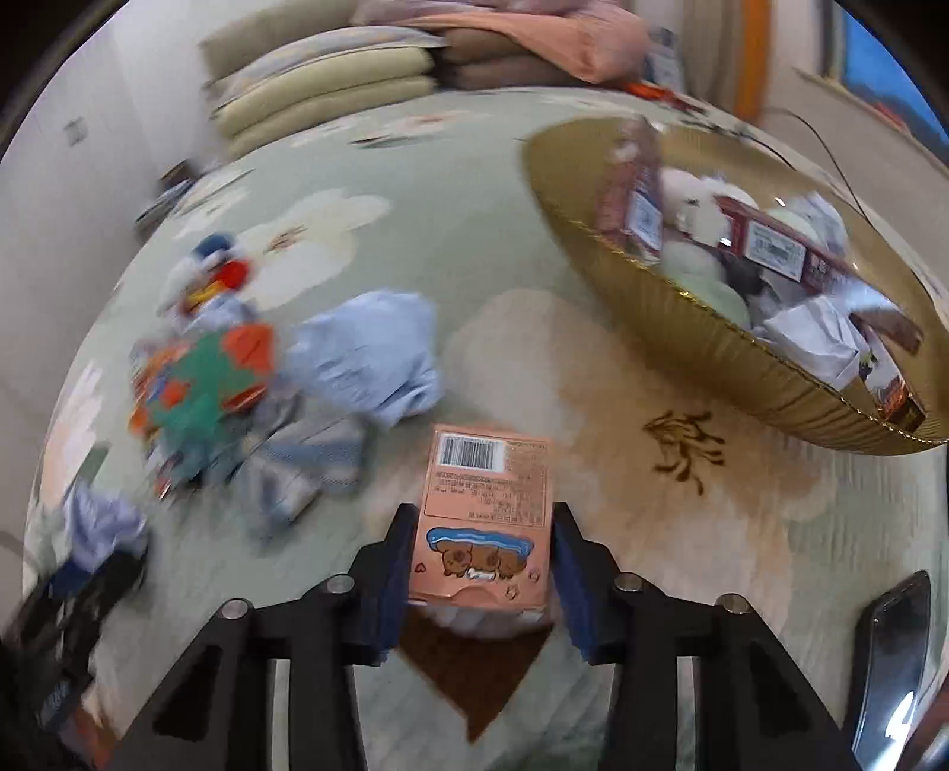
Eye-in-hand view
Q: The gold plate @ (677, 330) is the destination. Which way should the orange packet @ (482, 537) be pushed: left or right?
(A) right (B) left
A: (A) right
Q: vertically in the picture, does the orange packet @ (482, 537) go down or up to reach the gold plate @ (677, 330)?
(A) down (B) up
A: (B) up
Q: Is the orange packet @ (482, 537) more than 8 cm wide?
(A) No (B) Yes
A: (A) No
